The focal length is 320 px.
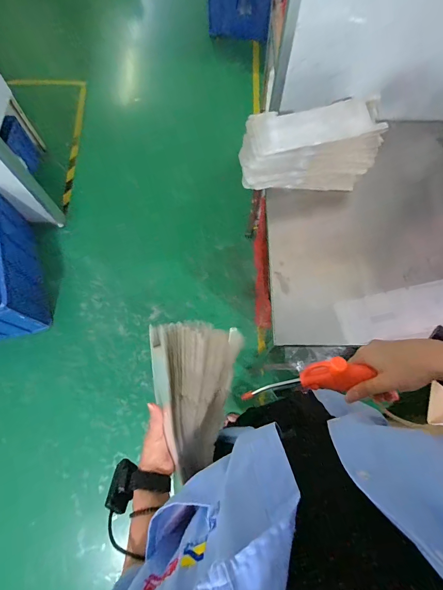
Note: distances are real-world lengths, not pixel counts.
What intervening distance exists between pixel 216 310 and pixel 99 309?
1.813 ft

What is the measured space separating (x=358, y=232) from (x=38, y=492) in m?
1.485

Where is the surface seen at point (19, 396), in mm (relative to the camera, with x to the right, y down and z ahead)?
(-810, 409, 1285)

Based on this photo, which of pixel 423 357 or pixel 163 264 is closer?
pixel 423 357

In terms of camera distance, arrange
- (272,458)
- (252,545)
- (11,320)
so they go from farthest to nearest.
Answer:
(11,320) > (272,458) > (252,545)

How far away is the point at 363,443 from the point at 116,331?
4.580 ft

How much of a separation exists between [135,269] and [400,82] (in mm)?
1365

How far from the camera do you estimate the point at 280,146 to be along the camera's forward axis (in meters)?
0.796

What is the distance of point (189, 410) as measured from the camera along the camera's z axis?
0.460 m

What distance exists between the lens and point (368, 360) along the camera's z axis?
39.1 centimetres

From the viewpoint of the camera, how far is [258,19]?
1998mm

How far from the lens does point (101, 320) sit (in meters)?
1.514

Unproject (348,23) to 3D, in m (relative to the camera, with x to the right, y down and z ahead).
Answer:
(0.340, -0.726, 0.854)

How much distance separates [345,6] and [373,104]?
284mm

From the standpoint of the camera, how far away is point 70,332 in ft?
4.745

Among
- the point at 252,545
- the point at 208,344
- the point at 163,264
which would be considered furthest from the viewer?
the point at 163,264

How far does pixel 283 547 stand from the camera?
21.0 centimetres

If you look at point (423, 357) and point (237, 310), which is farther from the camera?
point (237, 310)

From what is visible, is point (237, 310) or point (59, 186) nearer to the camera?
point (237, 310)

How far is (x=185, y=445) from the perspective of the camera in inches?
17.76

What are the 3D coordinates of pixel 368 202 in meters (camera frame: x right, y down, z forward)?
(0.471, -0.295, 1.023)

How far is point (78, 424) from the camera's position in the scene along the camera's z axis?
135.3 centimetres

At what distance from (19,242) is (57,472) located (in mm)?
942
